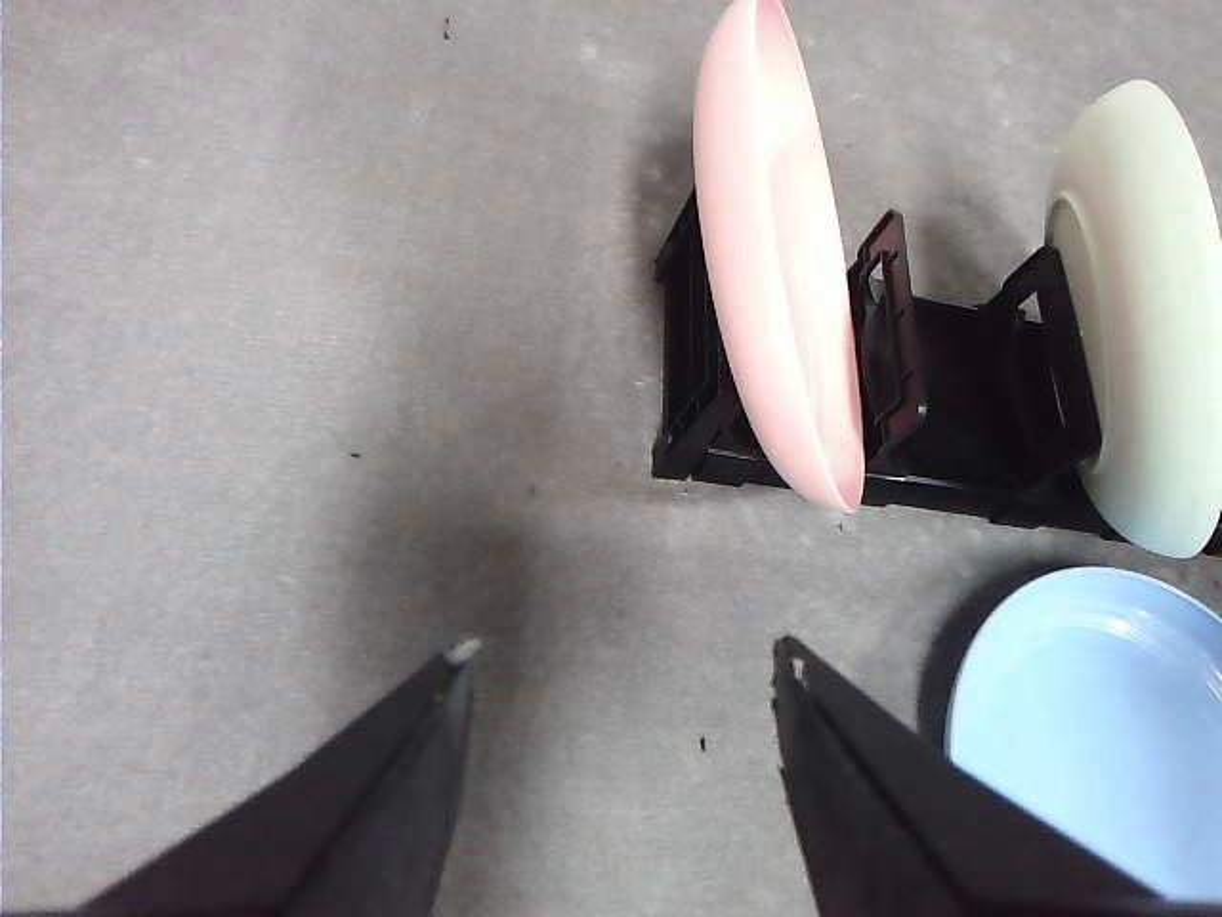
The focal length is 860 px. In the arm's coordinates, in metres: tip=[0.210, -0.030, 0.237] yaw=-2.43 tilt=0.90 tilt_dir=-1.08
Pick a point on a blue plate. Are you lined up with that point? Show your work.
Blue plate: pixel (1083, 715)
Going straight down, the gripper lands at: (466, 835)
Gap right in the image: about 0.266 m
Gap up in the image: about 0.054 m
Image right, in the arm's axes = (cos(yaw), sin(yaw)) = (cos(-2.43), sin(-2.43)) = (-0.757, -0.653)
Image up, in the arm's axes = (-sin(yaw), cos(yaw)) = (0.653, -0.757)
Move = gap right * image right + gap up * image up = 0.266 * (-0.757, -0.653) + 0.054 * (0.653, -0.757) = (-0.166, -0.215) m
Goal = tip + move = (0.210, -0.030) + (-0.166, -0.215) = (0.044, -0.245) m
Length of the move = sqrt((-0.166)^2 + (-0.215)^2) = 0.272 m
Lined up (within 0.02 m)? 0.272 >= 0.02, so no
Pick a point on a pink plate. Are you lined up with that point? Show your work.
Pink plate: pixel (770, 224)
Going straight down, the gripper lands at: (466, 835)
Gap right in the image: about 0.056 m
Gap up in the image: about 0.148 m
Image right, in the arm's axes = (cos(yaw), sin(yaw)) = (cos(-2.43), sin(-2.43)) = (-0.757, -0.653)
Image up, in the arm's axes = (-sin(yaw), cos(yaw)) = (0.653, -0.757)
Move = gap right * image right + gap up * image up = 0.056 * (-0.757, -0.653) + 0.148 * (0.653, -0.757) = (0.054, -0.149) m
Goal = tip + move = (0.210, -0.030) + (0.054, -0.149) = (0.264, -0.179) m
Length of the move = sqrt(0.054^2 + (-0.149)^2) = 0.158 m
Lined up (within 0.02 m)? 0.158 >= 0.02, so no
